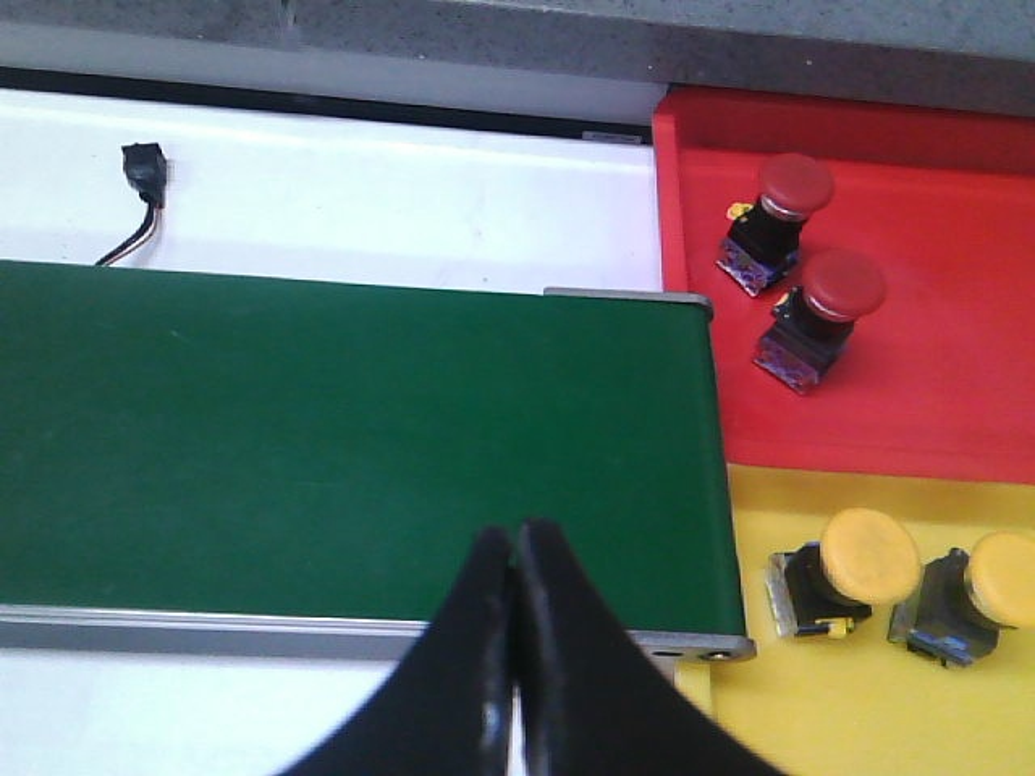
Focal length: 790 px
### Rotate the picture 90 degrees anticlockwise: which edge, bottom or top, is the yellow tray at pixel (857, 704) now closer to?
Top

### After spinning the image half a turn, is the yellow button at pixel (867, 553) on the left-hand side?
Yes

